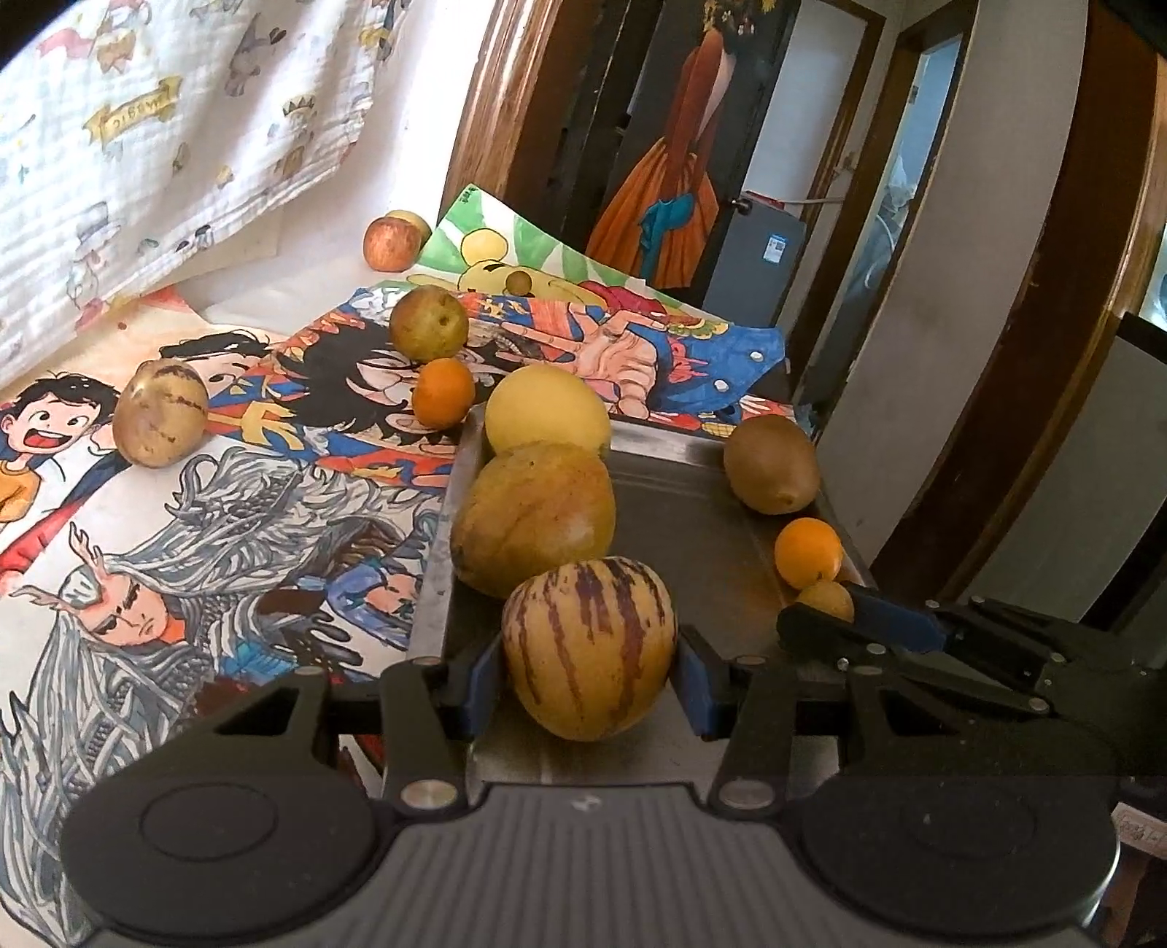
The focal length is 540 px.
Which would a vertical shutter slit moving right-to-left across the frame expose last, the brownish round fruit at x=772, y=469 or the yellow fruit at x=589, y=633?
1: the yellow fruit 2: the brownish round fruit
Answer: 1: the yellow fruit
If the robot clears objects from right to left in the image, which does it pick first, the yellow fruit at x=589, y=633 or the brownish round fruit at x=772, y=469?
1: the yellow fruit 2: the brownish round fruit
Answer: 2: the brownish round fruit
